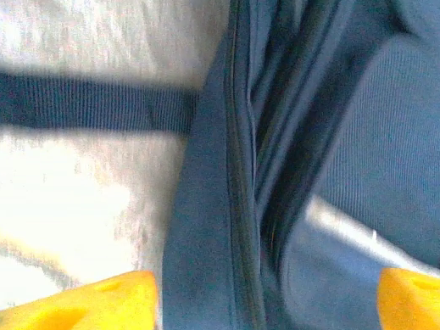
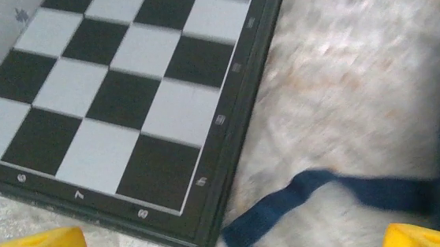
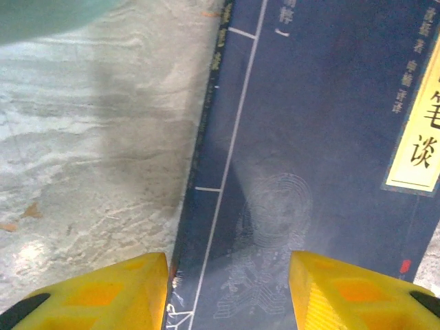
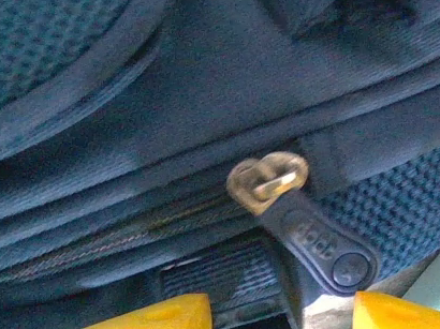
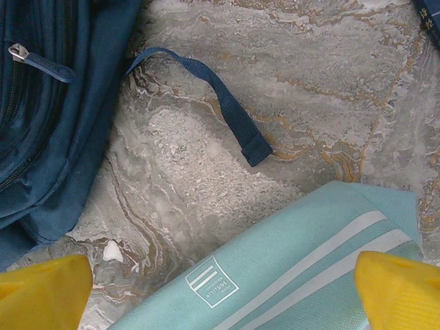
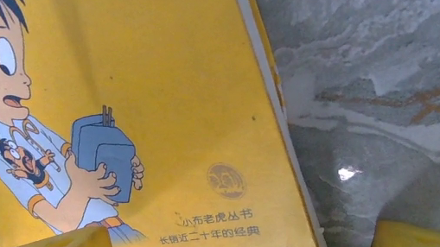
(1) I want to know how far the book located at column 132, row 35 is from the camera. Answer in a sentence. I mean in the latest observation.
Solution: It's 7.1 centimeters away.
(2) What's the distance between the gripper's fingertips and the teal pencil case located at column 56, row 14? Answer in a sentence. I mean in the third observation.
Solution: The fingertips are 8.9 centimeters from the teal pencil case located at column 56, row 14.
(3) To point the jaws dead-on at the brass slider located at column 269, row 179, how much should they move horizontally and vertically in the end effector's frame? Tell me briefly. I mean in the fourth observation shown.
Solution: 0.2 centimeters to the left and 2.7 centimeters up, roughly.
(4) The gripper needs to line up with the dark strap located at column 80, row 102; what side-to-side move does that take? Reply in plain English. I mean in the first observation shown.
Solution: Roughly 7.6 centimeters to the left for the dark strap located at column 80, row 102.
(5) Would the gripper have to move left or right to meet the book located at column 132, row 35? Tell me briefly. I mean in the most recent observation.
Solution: Left!
